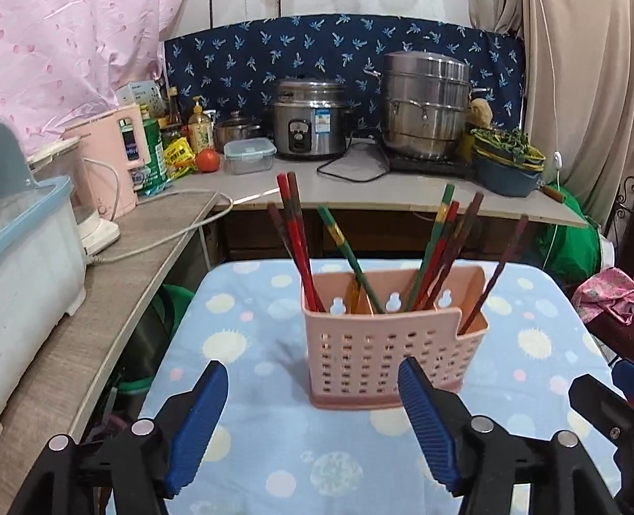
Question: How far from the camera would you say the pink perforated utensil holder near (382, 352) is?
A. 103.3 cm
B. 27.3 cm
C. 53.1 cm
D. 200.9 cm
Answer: B

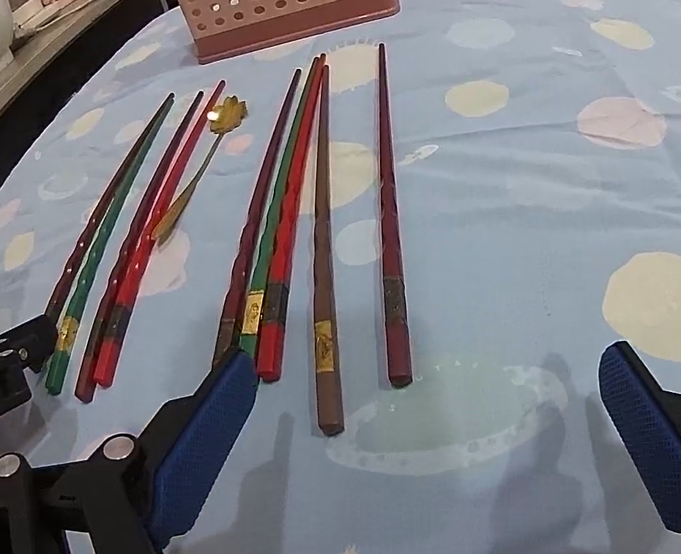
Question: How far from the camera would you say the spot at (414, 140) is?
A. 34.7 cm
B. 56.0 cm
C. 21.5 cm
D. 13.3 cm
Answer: C

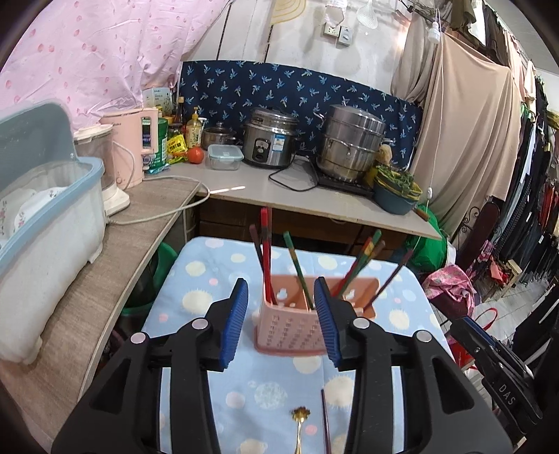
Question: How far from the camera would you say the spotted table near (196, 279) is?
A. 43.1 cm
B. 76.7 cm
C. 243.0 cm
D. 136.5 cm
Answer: A

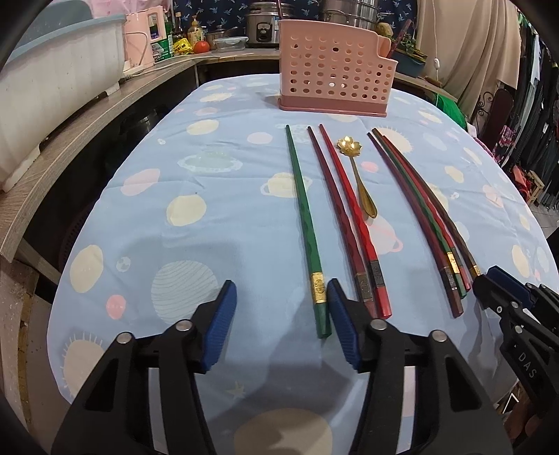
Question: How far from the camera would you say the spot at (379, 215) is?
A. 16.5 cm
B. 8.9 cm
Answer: A

